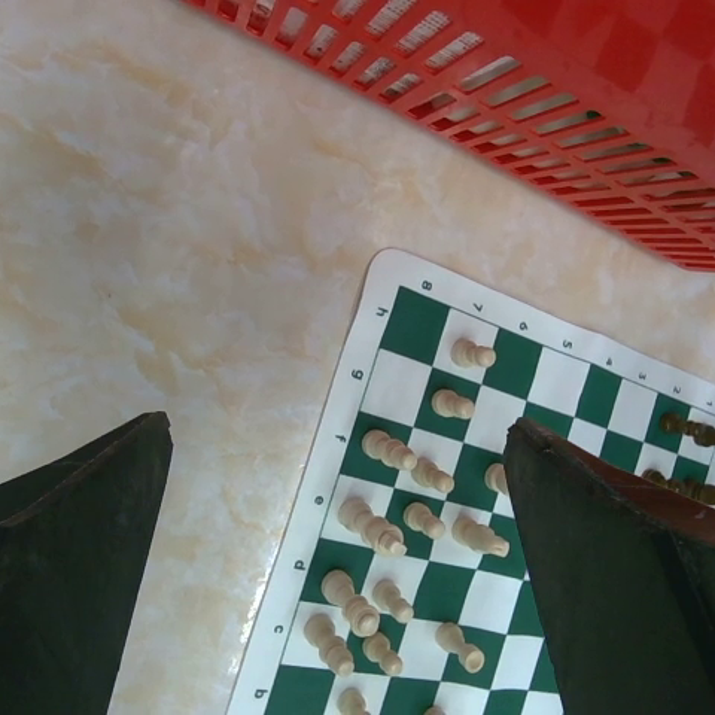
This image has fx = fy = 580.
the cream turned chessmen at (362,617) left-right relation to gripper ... Right.
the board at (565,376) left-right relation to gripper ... Right.
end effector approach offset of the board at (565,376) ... 15.5 cm.
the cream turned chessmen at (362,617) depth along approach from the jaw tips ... 0.7 cm.
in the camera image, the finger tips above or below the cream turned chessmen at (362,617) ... Above.
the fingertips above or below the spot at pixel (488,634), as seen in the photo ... Above.
